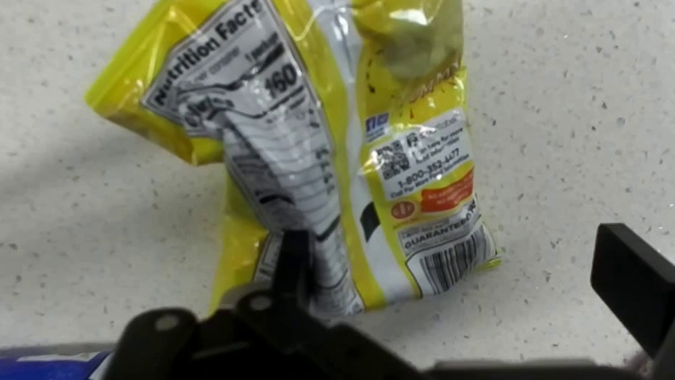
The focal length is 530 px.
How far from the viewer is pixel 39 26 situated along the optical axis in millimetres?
188

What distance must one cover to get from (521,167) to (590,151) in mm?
29

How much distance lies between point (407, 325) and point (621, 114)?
128mm

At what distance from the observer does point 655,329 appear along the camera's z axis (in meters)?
0.128

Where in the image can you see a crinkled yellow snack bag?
(348, 149)

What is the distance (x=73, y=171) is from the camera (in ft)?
0.678

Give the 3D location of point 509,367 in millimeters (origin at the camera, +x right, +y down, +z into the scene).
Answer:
(32, 33, 97)

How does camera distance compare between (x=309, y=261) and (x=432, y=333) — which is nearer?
(x=309, y=261)

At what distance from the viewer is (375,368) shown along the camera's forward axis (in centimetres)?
8.8

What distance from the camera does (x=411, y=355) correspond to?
248 mm

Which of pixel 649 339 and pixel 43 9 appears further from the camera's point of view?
pixel 43 9

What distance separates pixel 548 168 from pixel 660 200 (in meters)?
0.055

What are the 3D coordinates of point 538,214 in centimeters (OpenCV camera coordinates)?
(8.6, 1.1, 22.7)

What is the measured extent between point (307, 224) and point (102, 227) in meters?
0.111

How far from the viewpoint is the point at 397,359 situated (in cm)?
9.1

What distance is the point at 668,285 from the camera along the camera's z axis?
0.124 metres

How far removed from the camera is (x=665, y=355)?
88 millimetres
